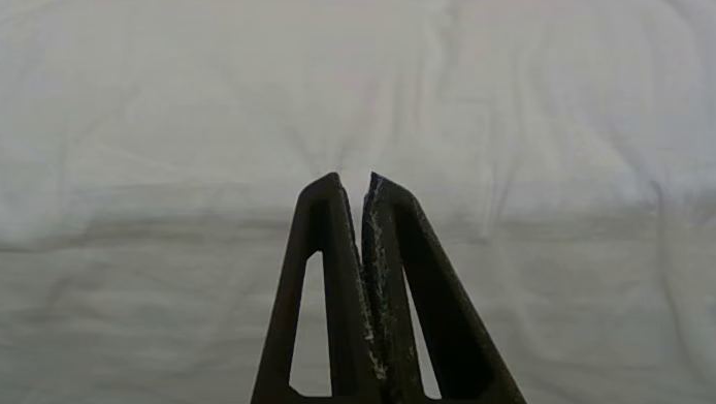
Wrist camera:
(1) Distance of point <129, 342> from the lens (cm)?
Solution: 33.0cm
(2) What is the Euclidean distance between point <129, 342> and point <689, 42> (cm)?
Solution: 32.0cm
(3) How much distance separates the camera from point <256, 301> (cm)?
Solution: 31.9cm
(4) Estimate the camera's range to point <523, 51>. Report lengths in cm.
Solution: 34.5cm
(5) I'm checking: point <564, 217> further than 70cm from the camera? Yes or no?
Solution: no
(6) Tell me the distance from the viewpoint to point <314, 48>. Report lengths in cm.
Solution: 34.4cm
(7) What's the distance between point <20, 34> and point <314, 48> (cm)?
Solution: 15.3cm
